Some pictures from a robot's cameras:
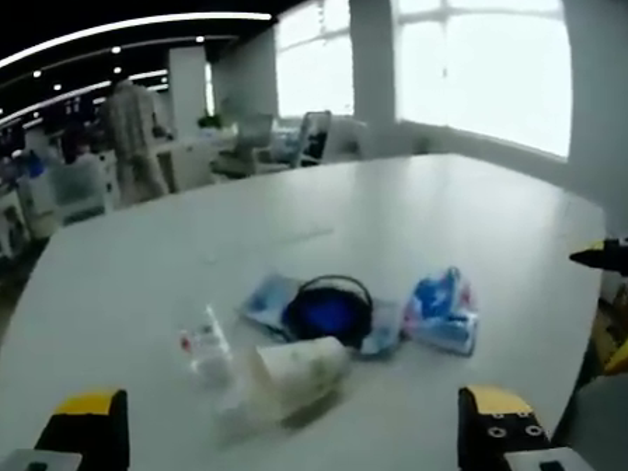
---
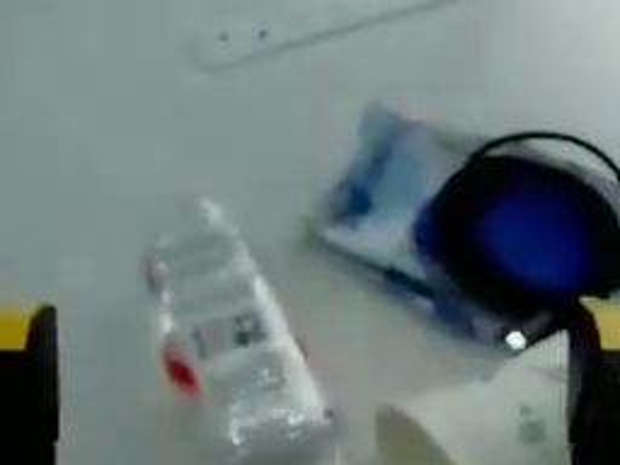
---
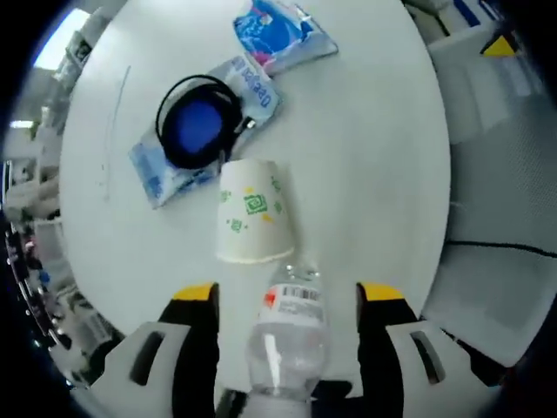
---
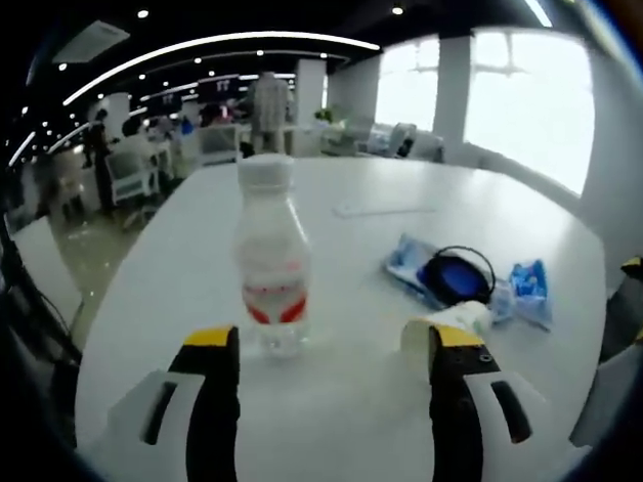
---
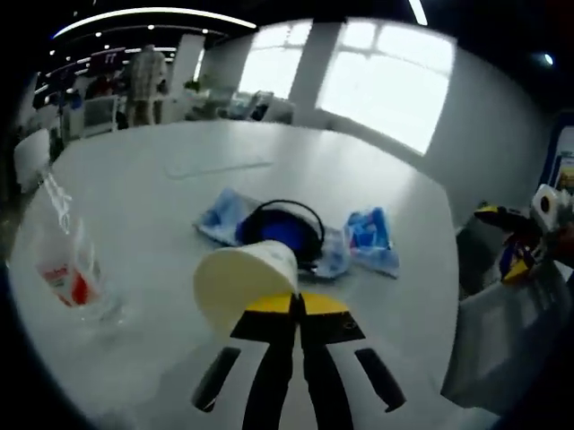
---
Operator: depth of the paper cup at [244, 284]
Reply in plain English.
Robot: Looking through the camera, the paper cup at [244, 284] is about 0.10 m away.
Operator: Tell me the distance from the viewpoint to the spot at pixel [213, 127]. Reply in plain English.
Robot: The range from the camera to the spot at pixel [213, 127] is 0.73 m.
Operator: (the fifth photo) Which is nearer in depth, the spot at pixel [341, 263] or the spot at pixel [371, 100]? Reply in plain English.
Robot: Between the spot at pixel [341, 263] and the spot at pixel [371, 100], the one closer to the camera is the spot at pixel [341, 263].
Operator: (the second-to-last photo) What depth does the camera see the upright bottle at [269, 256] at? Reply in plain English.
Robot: From where the picture was taken, the upright bottle at [269, 256] is about 0.12 m away.
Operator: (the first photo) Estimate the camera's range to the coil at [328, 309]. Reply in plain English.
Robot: The distance from the camera to the coil at [328, 309] comes out to 0.38 m.
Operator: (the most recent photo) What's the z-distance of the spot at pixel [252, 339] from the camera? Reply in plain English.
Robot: The spot at pixel [252, 339] sits 0.07 m from the camera.
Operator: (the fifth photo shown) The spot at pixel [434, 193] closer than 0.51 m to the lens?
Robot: no
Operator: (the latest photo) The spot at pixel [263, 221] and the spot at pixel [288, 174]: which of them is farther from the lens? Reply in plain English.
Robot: Out of the spot at pixel [263, 221] and the spot at pixel [288, 174], the one further from the camera is the spot at pixel [288, 174].
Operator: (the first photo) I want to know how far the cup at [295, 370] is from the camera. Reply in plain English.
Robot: The camera is separated from the cup at [295, 370] by 0.24 m.
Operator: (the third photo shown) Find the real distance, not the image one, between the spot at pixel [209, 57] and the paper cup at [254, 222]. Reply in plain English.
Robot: The actual distance between the spot at pixel [209, 57] and the paper cup at [254, 222] is close to 0.24 m.
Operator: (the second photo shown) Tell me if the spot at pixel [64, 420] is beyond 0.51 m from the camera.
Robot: no
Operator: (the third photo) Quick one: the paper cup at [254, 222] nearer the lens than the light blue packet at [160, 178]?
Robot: yes
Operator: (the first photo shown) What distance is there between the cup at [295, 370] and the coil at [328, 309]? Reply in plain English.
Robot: Straight-line distance, the cup at [295, 370] to the coil at [328, 309]: 0.15 m.
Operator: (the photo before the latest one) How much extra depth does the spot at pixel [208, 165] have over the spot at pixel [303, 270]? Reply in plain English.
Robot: The distance from the camera to the spot at pixel [208, 165] exceeds that to the spot at pixel [303, 270] by 1.82 m.
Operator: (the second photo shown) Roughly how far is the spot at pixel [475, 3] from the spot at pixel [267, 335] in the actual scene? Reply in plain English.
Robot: A straight line from the spot at pixel [475, 3] to the spot at pixel [267, 335] would be 0.40 m long.
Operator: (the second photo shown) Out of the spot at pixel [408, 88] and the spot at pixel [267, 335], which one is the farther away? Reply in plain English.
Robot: Depth comparison of the spot at pixel [408, 88] and the spot at pixel [267, 335]: the farther is the spot at pixel [408, 88].
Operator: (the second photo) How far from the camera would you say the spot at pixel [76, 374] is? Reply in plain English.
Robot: The spot at pixel [76, 374] lies at roughly 0.22 m from the camera.
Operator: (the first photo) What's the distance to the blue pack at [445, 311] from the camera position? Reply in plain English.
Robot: The distance between the lens and the blue pack at [445, 311] is 0.34 m.
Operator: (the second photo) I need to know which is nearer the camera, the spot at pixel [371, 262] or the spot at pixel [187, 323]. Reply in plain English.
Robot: Of the spot at pixel [371, 262] and the spot at pixel [187, 323], the one in front from the camera's view is the spot at pixel [187, 323].
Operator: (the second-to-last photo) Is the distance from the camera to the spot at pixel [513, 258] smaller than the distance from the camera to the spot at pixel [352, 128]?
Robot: yes
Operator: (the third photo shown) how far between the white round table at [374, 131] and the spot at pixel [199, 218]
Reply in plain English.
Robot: distance from the white round table at [374, 131] to the spot at pixel [199, 218] is roughly 0.23 m
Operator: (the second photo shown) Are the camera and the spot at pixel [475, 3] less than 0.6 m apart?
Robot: yes
